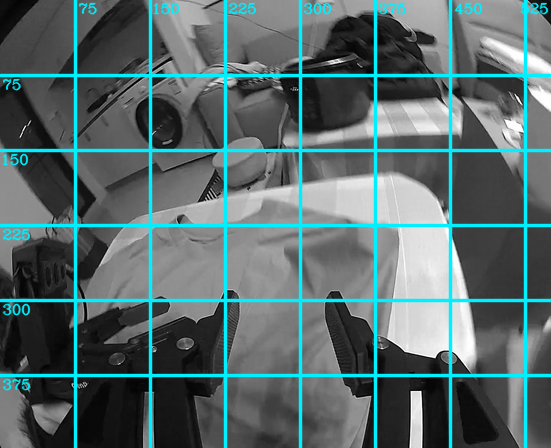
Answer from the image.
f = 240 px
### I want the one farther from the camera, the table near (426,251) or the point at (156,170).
The point at (156,170).

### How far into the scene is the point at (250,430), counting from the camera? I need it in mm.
180 mm.

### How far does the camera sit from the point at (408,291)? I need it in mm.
238 mm.

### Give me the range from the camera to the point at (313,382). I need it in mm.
199 mm.

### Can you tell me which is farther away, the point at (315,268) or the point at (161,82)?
The point at (161,82).

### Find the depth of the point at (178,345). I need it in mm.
77 mm.

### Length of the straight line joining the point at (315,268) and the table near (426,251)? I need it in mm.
152 mm.

